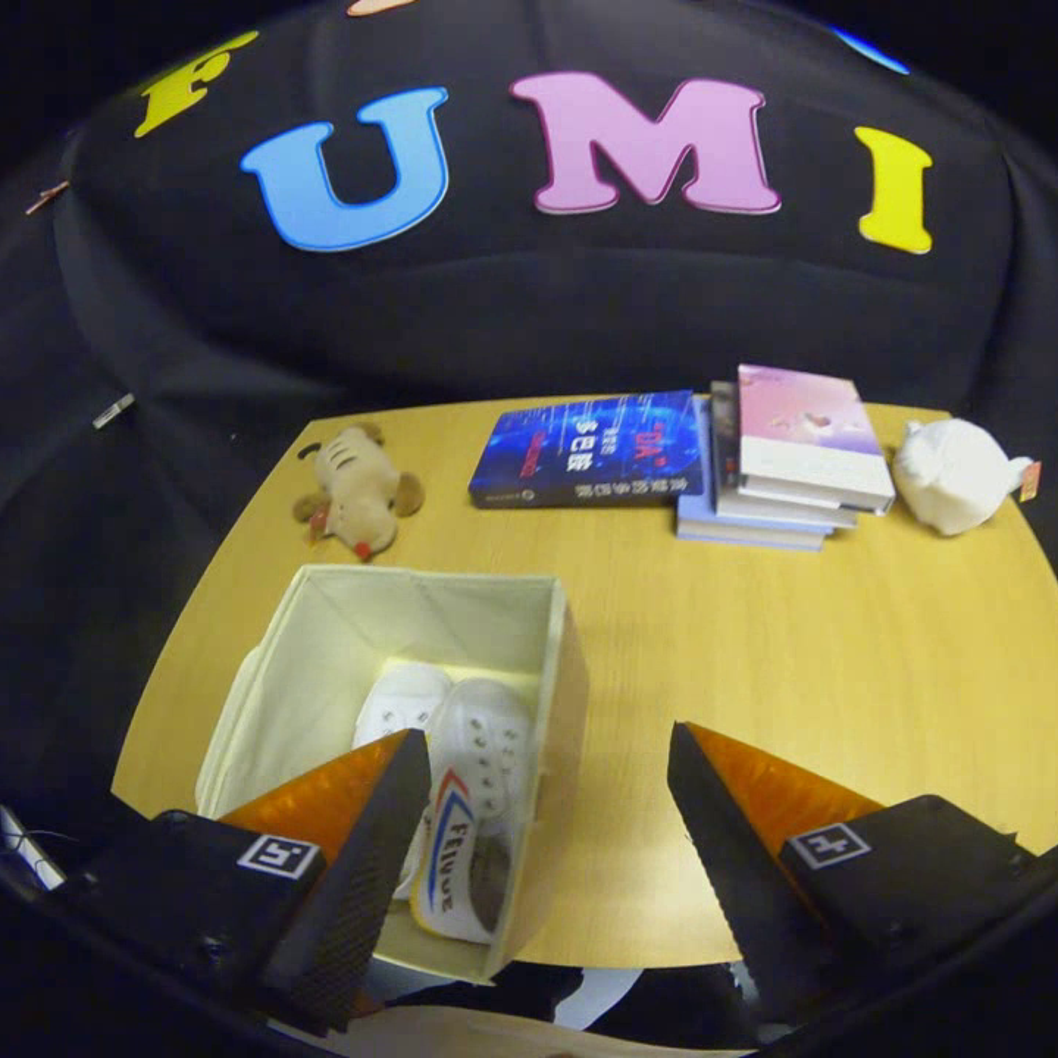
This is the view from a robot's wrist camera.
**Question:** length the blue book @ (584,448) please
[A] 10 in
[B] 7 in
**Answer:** [A]

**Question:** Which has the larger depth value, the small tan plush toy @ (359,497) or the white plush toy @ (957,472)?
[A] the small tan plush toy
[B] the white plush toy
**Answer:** [A]

